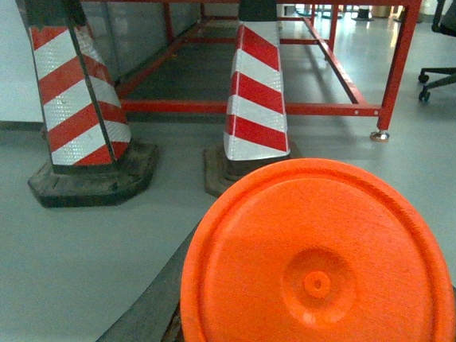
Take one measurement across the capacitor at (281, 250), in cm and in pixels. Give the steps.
Real size ≈ 5.0 cm
Edges: (188, 250), (440, 250)
Size in pixels = 440 − 188 = 252 px
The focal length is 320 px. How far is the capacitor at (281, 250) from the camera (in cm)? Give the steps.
Depth = focal length × real size ÷ size in pixels = 320 × 5.0 ÷ 252 = 6.3 cm
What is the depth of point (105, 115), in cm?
95.6
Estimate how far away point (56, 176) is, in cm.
99.2
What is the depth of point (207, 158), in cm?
117.7
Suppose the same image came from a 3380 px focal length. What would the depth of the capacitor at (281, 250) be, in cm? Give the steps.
Depth = focal length × real size ÷ size in pixels = 3380 × 5.0 ÷ 252 = 67.1 cm
